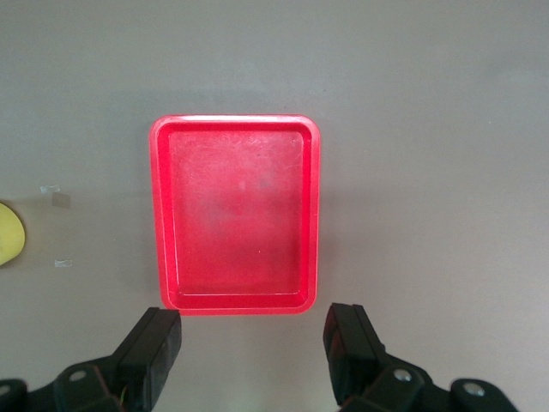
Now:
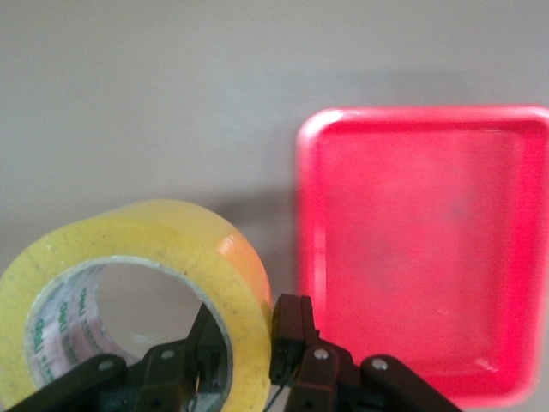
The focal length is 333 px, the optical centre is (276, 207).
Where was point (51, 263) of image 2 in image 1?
out of view
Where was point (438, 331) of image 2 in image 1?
[258, 264]
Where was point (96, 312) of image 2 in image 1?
out of view
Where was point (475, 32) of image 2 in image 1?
[267, 67]
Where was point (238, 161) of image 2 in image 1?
[118, 148]
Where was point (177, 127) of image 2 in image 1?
[77, 125]
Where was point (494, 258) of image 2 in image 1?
[292, 216]
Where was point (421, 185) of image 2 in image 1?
[238, 166]
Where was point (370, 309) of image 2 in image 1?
[210, 247]
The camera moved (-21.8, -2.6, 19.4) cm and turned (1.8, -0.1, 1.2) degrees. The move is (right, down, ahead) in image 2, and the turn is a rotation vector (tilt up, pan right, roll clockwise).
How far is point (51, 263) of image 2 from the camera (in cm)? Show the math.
Same point in image 1: out of view, so can't triangulate
Estimated depth ≈ 11.9 cm
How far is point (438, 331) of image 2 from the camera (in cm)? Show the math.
Same point in image 1: (258, 264)
Lens distortion: small
With the camera's turn undone = (258, 264) rotated by (-1.8, 0.1, -1.2) degrees = (260, 275)
Parallax in x = 260 − 438 = -178 px
Pixels from centre = 260 − 276 = -16 px
Depth = (focal length × move right − pixels from centre × move ahead) / parallax = (333 × (-21.8) − (-16) × 19.4) / (-178) = (-7259.4 − (-310.4)) / (-178) = -6949 / (-178) = 39.0 cm
